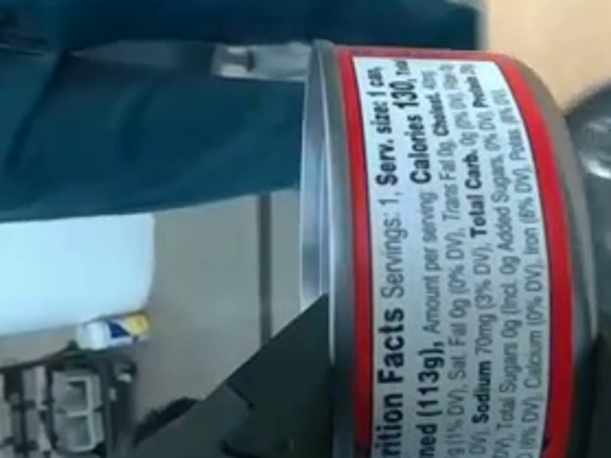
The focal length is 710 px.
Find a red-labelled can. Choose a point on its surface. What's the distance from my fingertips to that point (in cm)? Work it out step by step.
Where the fingertips would meet: pixel (471, 323), depth ~ 10.9 cm
Red-labelled can: pixel (445, 211), depth ~ 8.7 cm
Ahead = object depth - fingertip depth = 8.7 - 10.9 = -2.2 cm
Right of the fingertips ~ -0.5 cm
Down from the fingertips ~ -1.7 cm
Straight-line distance = sqrt(ahead**2 + right**2 + down**2) = sqrt((-2.2)**2 + (-0.5)**2 + (-1.7)**2) = 2.8 cm
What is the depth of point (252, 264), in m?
2.158
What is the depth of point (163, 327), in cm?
267.6
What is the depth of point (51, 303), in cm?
255.6
